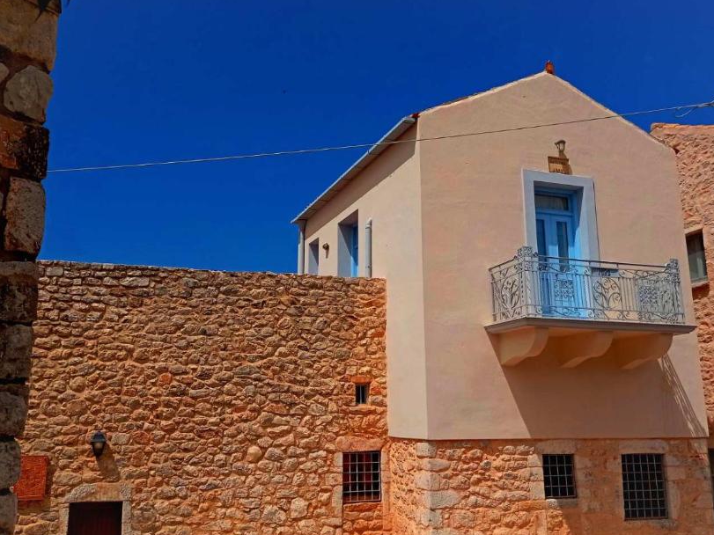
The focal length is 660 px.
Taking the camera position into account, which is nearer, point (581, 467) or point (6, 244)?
point (6, 244)

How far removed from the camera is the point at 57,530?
798cm

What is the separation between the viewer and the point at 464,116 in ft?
32.1

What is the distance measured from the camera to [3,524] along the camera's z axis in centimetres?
234

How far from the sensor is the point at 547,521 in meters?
9.00

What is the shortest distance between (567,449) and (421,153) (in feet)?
15.2

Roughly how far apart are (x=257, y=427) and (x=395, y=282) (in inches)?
114

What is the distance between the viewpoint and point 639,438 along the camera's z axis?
980 centimetres

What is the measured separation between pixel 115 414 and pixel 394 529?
422cm

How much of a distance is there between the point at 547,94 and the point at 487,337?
13.2 feet

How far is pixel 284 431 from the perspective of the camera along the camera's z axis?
30.0 ft

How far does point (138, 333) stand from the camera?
8738mm

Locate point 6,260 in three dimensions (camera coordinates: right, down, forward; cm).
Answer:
(-136, -3, 249)

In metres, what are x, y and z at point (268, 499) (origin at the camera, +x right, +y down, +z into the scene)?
(-1.20, 3.16, 8.88)

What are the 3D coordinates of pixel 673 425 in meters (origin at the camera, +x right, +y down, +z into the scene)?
(4.69, 2.36, 10.02)

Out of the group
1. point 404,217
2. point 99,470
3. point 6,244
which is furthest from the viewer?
point 404,217

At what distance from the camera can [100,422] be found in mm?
8344

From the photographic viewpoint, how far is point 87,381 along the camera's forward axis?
8388 mm

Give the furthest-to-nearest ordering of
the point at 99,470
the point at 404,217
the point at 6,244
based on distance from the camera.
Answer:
1. the point at 404,217
2. the point at 99,470
3. the point at 6,244

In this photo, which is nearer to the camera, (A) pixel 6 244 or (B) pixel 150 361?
(A) pixel 6 244

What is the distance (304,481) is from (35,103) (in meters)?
7.37

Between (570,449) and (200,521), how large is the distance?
17.0 feet

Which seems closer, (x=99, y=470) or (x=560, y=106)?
(x=99, y=470)
